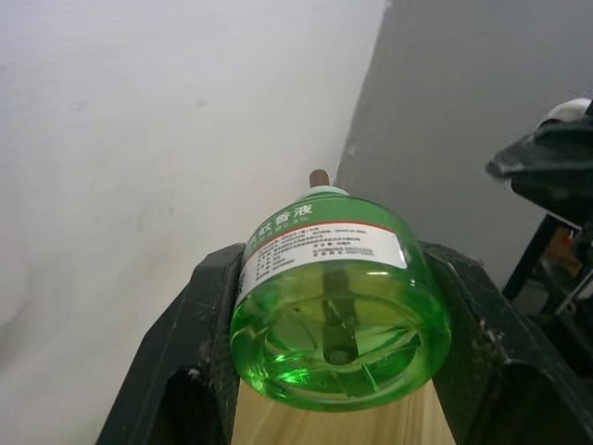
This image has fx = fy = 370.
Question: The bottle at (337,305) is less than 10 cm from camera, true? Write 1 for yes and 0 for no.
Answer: 1

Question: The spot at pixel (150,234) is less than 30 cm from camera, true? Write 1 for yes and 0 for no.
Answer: 1

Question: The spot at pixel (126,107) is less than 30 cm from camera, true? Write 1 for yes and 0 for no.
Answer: 1

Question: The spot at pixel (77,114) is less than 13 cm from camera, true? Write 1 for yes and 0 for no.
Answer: 0

